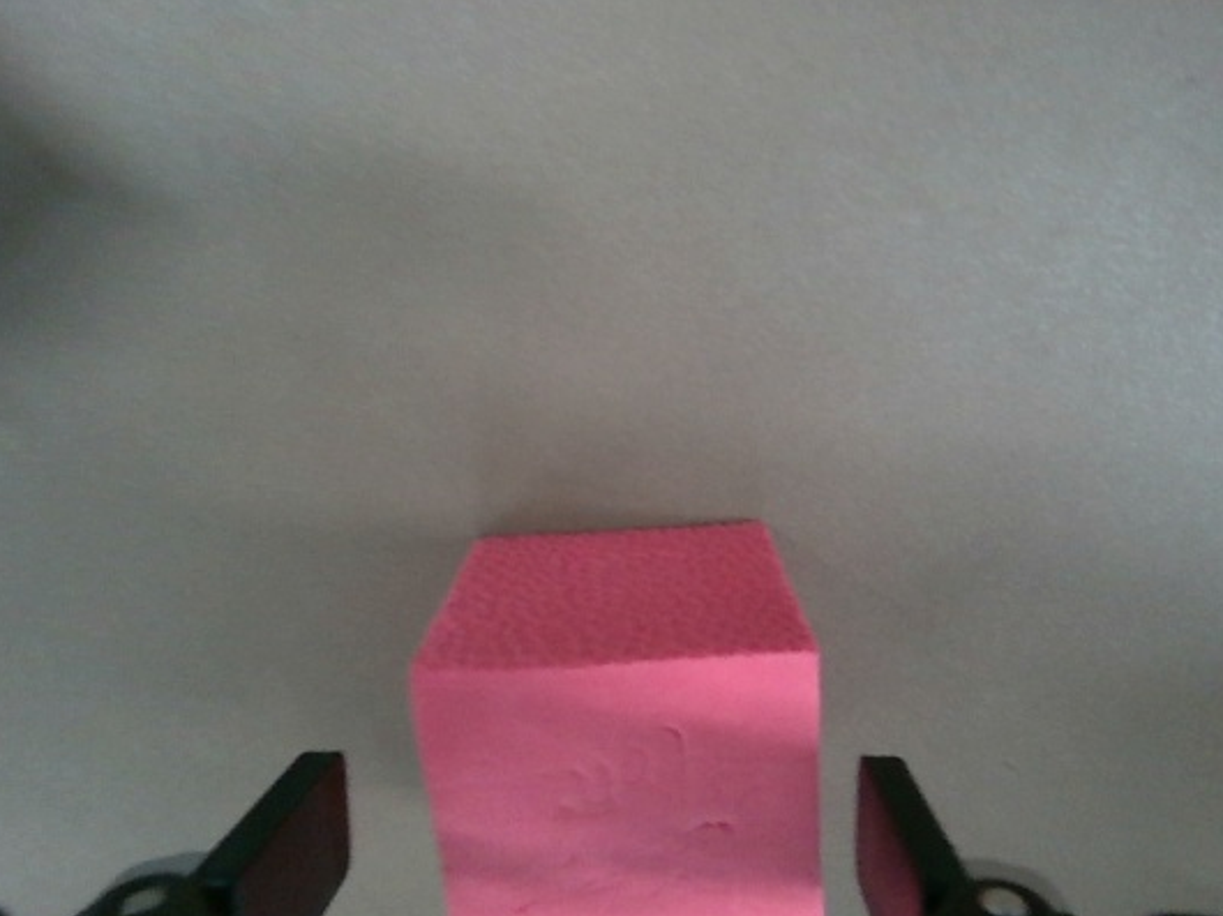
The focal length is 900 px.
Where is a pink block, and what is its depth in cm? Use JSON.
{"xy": [617, 681], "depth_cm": 12.8}
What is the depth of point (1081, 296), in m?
0.174
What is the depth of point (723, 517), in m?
0.184
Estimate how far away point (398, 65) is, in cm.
16.1
